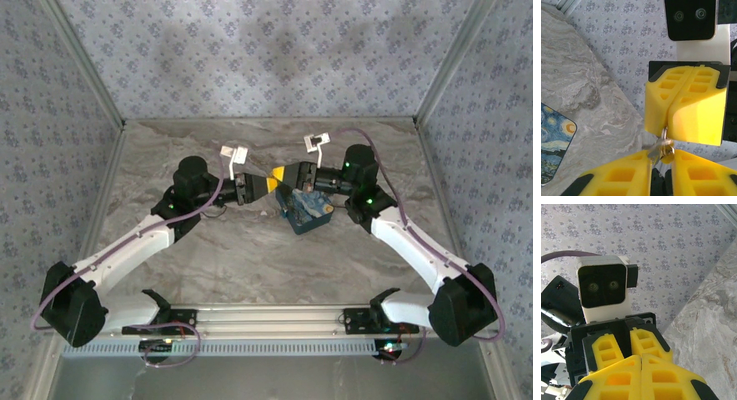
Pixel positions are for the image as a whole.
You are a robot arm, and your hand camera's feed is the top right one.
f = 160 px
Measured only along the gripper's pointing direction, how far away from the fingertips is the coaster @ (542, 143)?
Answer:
~13.6 cm
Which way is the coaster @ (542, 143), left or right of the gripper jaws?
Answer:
left
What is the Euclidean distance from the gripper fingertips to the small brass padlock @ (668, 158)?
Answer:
~1.4 cm
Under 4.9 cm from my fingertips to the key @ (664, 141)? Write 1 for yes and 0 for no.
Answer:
1
